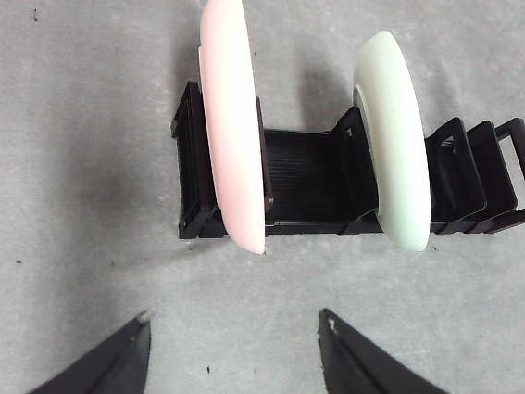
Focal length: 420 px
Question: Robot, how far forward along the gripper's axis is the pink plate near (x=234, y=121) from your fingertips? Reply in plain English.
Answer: Looks like 15.2 centimeters.

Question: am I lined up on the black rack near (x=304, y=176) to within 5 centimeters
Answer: no

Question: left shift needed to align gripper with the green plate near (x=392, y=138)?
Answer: no

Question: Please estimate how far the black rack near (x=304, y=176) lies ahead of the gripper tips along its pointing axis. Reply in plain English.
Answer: 33.8 centimeters more.

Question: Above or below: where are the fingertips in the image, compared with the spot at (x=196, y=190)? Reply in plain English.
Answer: In the image, the fingertips are below the spot at (x=196, y=190).

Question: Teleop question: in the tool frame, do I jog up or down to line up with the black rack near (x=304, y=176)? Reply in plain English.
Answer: In the gripper frame, the vertical direction toward the black rack near (x=304, y=176) is down.

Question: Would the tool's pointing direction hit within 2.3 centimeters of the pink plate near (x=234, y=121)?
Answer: no

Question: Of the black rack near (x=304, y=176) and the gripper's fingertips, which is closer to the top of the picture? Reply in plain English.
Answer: The black rack near (x=304, y=176) is nearer the top of the picture than the gripper's fingertips.

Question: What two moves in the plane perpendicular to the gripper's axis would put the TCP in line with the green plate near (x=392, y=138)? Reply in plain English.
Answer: It's 11.4 centimeters to the right and 2.1 centimeters up.

